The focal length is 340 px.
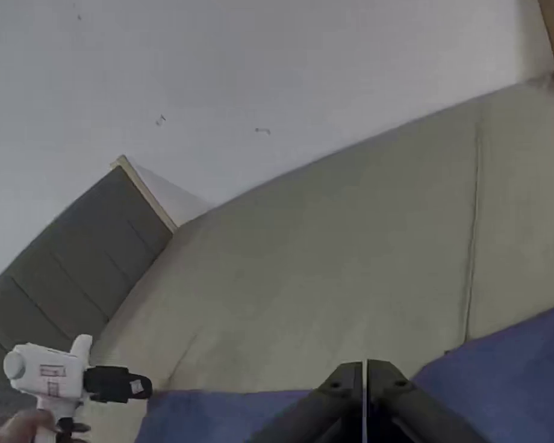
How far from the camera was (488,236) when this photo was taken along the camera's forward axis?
393 mm

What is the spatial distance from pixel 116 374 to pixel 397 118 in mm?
951

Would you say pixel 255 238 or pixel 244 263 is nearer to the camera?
pixel 244 263

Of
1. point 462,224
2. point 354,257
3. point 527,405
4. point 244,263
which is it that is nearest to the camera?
point 527,405

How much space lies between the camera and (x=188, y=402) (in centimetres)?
48.0

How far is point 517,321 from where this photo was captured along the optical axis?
277 mm

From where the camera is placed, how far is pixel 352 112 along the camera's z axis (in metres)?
0.986

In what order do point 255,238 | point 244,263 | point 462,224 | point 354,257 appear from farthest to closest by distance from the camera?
point 255,238, point 244,263, point 354,257, point 462,224

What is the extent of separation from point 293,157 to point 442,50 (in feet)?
1.901

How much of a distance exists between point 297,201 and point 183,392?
21.17 inches

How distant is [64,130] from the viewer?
1365 millimetres

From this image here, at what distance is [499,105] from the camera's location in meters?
0.697

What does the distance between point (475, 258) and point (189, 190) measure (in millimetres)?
1144

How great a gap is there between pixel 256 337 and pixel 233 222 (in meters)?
0.558

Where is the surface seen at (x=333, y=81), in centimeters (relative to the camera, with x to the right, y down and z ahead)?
(15.2, -41.5, 95.0)

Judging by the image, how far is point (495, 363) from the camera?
0.254 meters

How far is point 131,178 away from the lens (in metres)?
1.333

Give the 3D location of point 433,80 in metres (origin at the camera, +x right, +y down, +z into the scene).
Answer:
(0.429, -0.412, 0.851)

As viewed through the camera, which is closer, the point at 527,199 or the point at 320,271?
the point at 527,199

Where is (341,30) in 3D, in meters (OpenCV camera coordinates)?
(0.156, -0.540, 0.858)

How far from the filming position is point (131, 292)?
1.111 metres

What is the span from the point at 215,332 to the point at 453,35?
0.937 meters
